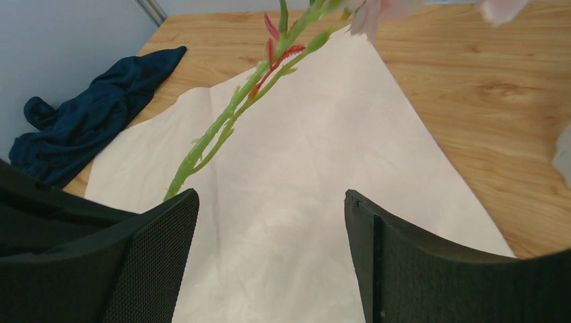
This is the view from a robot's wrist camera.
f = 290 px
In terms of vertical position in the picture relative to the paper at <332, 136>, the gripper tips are further down.
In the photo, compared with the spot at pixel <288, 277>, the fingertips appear higher.
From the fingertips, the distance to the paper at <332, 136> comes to 0.238 m.
